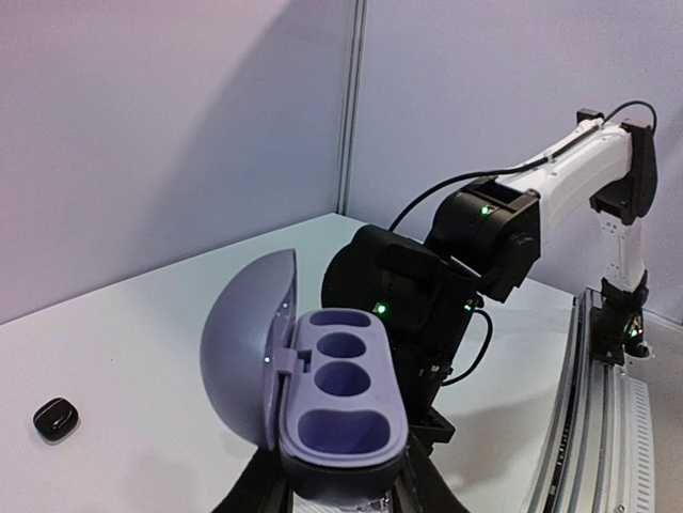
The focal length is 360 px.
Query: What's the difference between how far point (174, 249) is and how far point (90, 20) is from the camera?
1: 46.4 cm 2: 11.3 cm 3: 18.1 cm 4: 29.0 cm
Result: 4
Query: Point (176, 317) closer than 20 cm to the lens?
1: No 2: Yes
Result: 1
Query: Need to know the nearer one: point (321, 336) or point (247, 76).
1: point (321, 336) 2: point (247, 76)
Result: 1
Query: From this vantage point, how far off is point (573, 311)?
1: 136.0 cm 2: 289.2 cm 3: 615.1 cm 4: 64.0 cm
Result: 4
